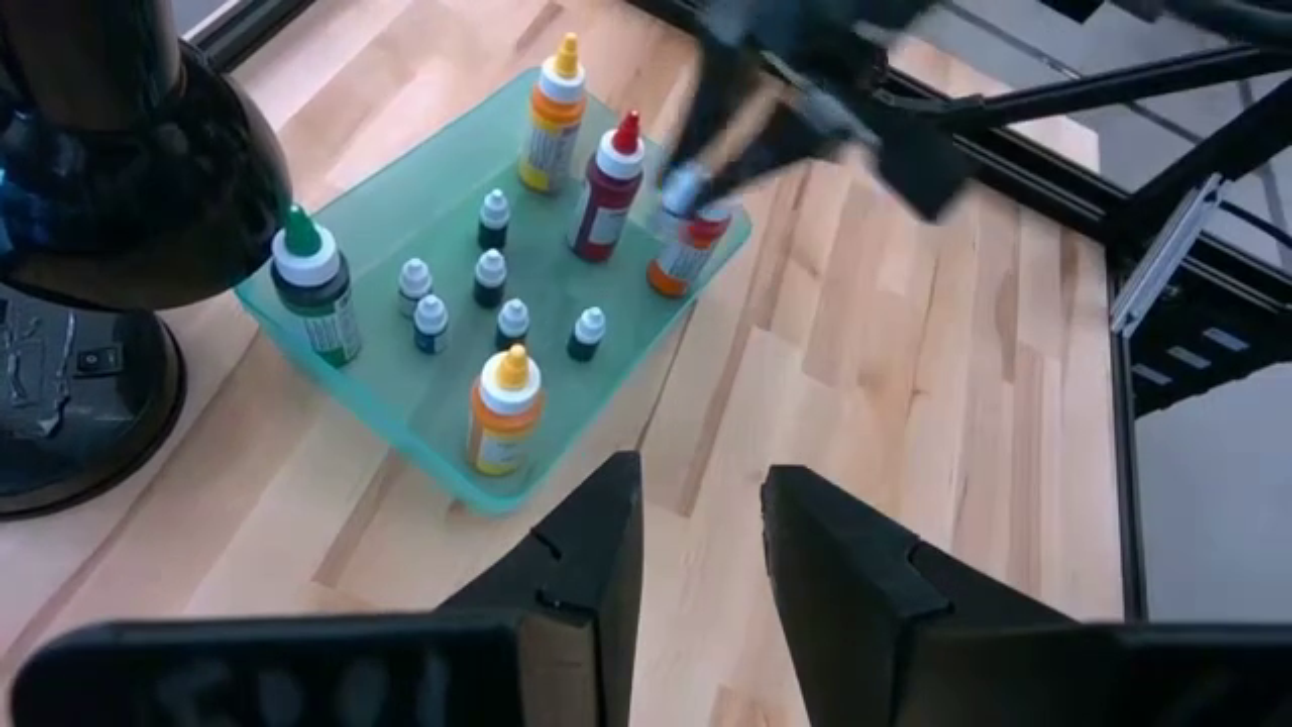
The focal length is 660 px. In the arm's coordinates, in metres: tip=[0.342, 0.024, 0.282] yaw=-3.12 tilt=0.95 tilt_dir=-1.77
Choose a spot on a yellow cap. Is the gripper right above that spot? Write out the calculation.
Yellow cap: pixel (505, 404)
Where the gripper would land: (513, 684)
Gap right in the image: about -0.028 m
Gap up in the image: about 0.103 m
Image right, in the arm's axes = (cos(yaw), sin(yaw)) = (cos(-3.12), sin(-3.12)) = (-1.000, -0.022)
Image up, in the arm's axes = (-sin(yaw), cos(yaw)) = (0.022, -1.000)
Move = gap right * image right + gap up * image up = -0.028 * (-1.000, -0.022) + 0.103 * (0.022, -1.000) = (0.030, -0.102) m
New position = tip + move = (0.342, 0.024) + (0.030, -0.102) = (0.372, -0.078) m
Length of the move = sqrt(0.030^2 + (-0.102)^2) = 0.106 m
Lined up (within 0.02 m)? 0.106 >= 0.02, so no
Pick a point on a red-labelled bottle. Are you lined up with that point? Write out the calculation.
Red-labelled bottle: pixel (687, 241)
Where the gripper would land: (513, 684)
Gap right in the image: about 0.070 m
Gap up in the image: about 0.249 m
Image right, in the arm's axes = (cos(yaw), sin(yaw)) = (cos(-3.12), sin(-3.12)) = (-1.000, -0.022)
Image up, in the arm's axes = (-sin(yaw), cos(yaw)) = (0.022, -1.000)
Move = gap right * image right + gap up * image up = 0.070 * (-1.000, -0.022) + 0.249 * (0.022, -1.000) = (-0.065, -0.251) m
New position = tip + move = (0.342, 0.024) + (-0.065, -0.251) = (0.277, -0.227) m
Length of the move = sqrt((-0.065)^2 + (-0.251)^2) = 0.259 m
Lined up (within 0.02 m)? 0.259 >= 0.02, so no
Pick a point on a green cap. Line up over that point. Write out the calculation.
Green cap: pixel (301, 233)
Where the gripper would land: (513, 684)
Gap right in the image: about -0.127 m
Gap up in the image: about 0.165 m
Image right, in the arm's axes = (cos(yaw), sin(yaw)) = (cos(-3.12), sin(-3.12)) = (-1.000, -0.022)
Image up, in the arm's axes = (-sin(yaw), cos(yaw)) = (0.022, -1.000)
Move = gap right * image right + gap up * image up = -0.127 * (-1.000, -0.022) + 0.165 * (0.022, -1.000) = (0.131, -0.162) m
New position = tip + move = (0.342, 0.024) + (0.131, -0.162) = (0.473, -0.138) m
Length of the move = sqrt(0.131^2 + (-0.162)^2) = 0.208 m
Lined up before moving (within 0.02 m)? 0.208 >= 0.02, so no
